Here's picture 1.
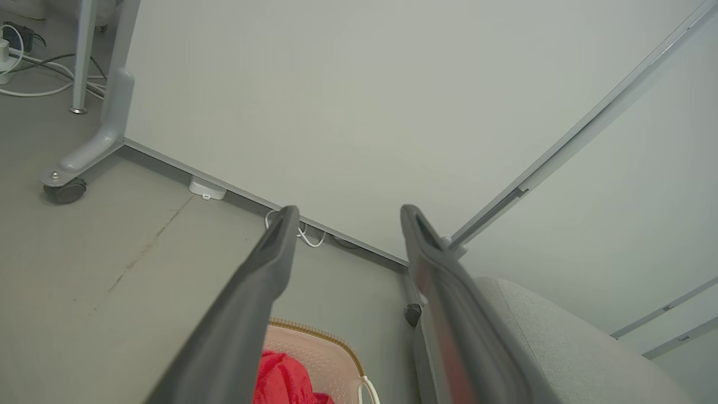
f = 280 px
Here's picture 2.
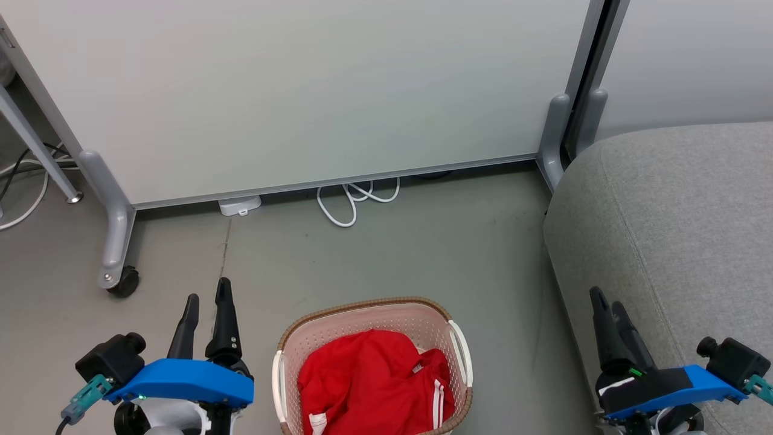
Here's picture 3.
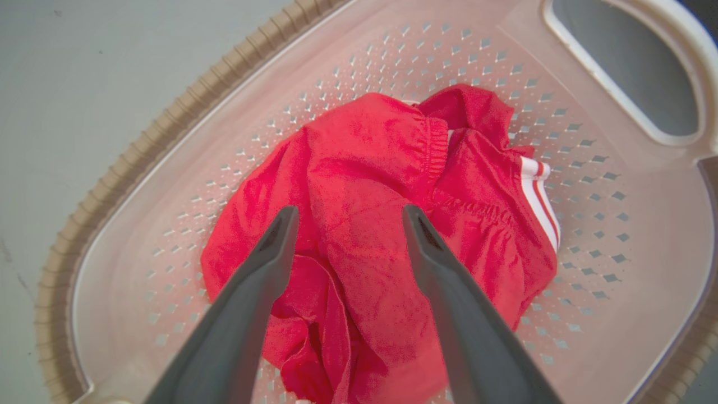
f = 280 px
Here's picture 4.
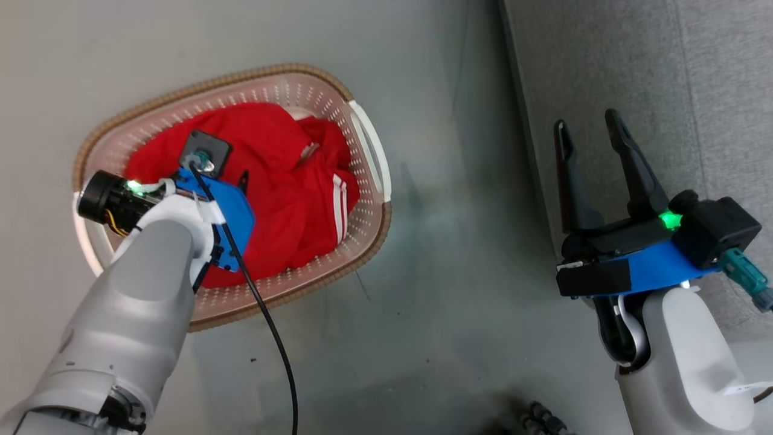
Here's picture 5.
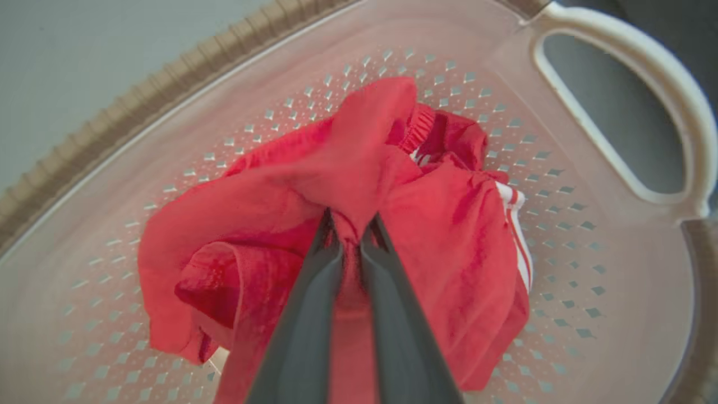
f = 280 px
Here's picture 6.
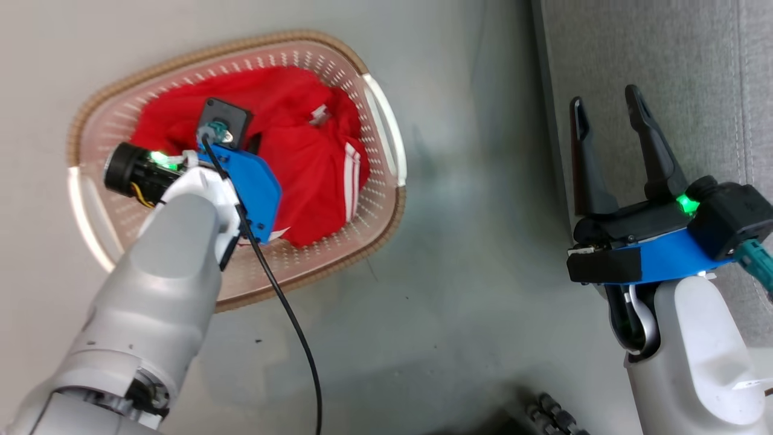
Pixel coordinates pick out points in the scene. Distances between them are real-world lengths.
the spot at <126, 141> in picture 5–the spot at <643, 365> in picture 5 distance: 25cm
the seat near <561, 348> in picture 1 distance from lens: 51cm
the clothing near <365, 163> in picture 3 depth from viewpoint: 15cm
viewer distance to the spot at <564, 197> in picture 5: 16cm
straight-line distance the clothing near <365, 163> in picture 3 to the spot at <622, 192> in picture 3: 15cm
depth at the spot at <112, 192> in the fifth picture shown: 12cm
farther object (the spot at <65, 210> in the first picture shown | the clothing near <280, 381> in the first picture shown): The spot at <65, 210> in the first picture shown
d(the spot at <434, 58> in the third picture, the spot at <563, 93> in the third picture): 9cm
